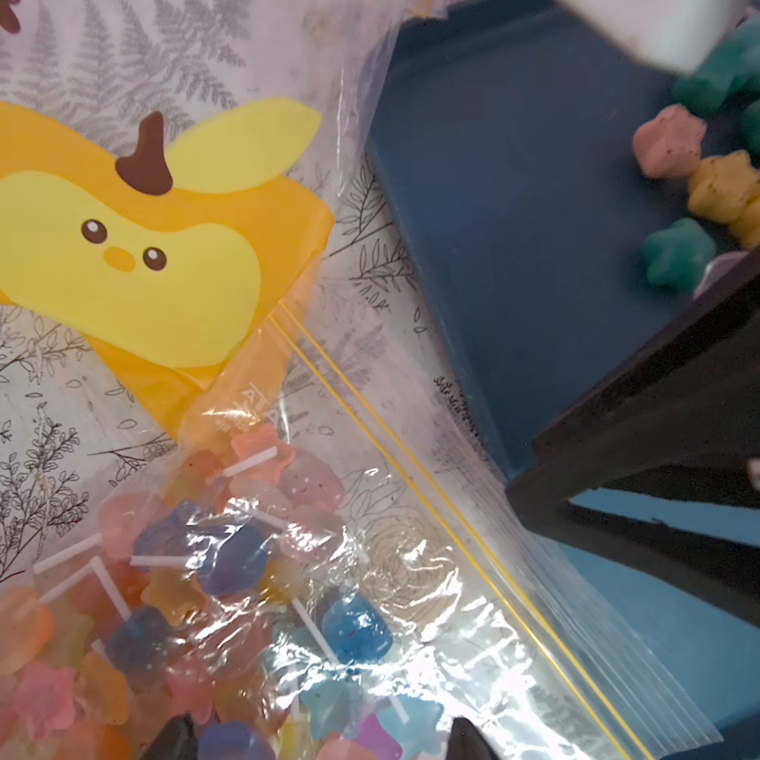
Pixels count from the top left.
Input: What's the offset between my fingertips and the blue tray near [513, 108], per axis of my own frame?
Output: 2.9 inches to the right, 4.4 inches up, 6.6 inches forward.
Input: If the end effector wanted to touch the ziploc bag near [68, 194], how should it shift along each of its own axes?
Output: 3.1 inches to the left, 3.4 inches up, 4.2 inches forward.
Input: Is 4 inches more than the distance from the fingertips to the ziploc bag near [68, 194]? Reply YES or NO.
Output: NO.
